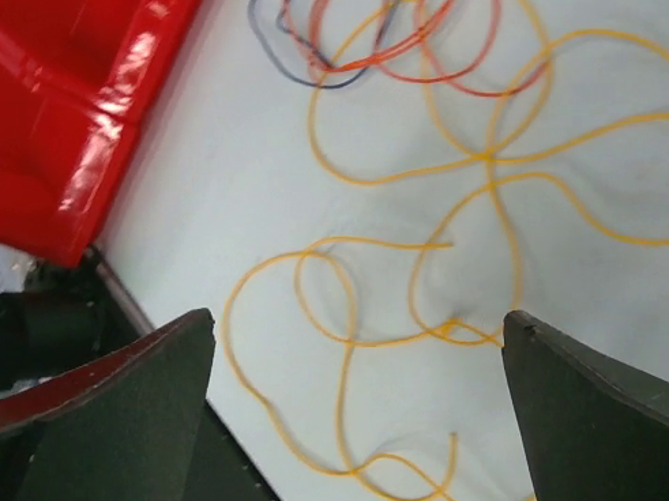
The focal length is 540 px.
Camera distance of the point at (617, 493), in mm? About 80 millimeters
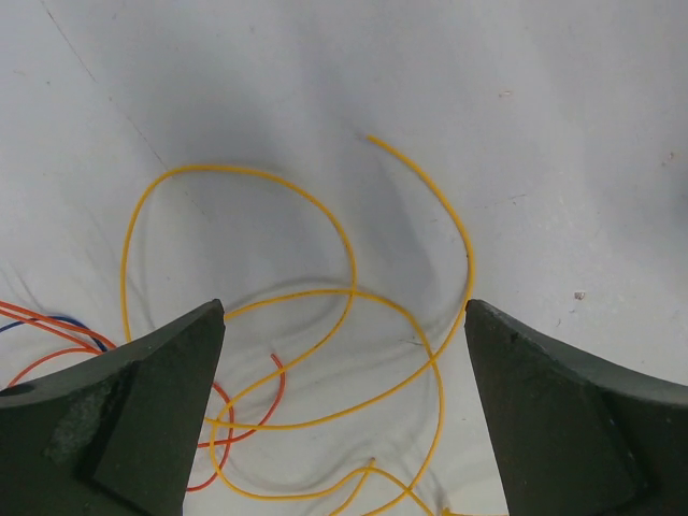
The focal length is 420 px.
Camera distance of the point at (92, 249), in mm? About 195 millimeters
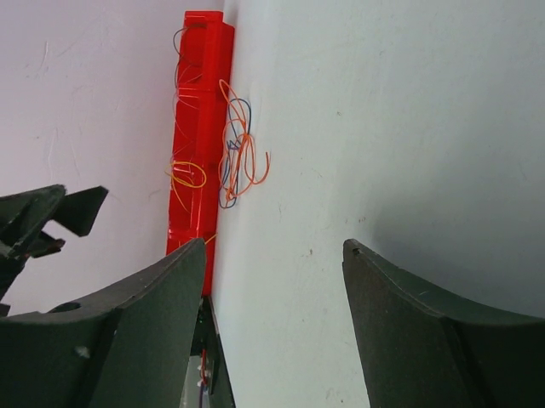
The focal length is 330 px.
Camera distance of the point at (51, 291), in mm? About 776 millimeters
